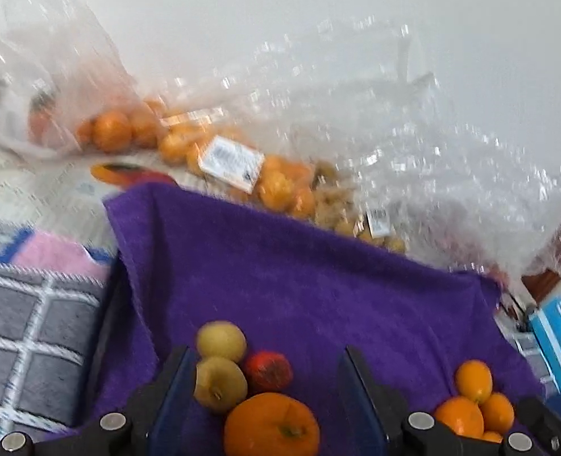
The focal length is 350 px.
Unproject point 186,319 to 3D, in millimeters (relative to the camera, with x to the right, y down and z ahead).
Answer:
(-55, 53, 194)

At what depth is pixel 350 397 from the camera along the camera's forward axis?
0.297 ft

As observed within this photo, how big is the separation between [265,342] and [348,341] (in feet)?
0.22

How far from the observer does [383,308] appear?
11.13 inches

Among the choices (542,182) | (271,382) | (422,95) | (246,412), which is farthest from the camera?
(422,95)

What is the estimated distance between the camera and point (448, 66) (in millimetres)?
379

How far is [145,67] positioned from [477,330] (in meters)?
0.44

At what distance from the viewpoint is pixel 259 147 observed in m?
0.34

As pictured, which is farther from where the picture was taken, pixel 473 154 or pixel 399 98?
pixel 399 98

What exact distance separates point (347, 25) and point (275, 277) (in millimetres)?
235

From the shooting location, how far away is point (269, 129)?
33.6 centimetres

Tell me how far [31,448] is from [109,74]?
286 millimetres

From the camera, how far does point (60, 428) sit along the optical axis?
0.11 m

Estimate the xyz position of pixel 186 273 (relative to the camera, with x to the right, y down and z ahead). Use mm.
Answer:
(-61, 29, 221)

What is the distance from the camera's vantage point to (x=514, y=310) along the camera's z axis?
1.303ft

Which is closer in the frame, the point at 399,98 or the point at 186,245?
the point at 186,245

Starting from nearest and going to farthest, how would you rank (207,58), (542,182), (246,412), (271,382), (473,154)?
1. (246,412)
2. (271,382)
3. (542,182)
4. (473,154)
5. (207,58)

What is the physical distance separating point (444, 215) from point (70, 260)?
34.0cm

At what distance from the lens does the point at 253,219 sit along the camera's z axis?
255mm

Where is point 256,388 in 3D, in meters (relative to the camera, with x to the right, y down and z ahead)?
(-0.012, 0.082, 0.165)

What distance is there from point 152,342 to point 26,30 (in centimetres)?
21.3

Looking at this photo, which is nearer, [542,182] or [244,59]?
[542,182]

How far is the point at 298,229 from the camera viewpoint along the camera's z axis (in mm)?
268
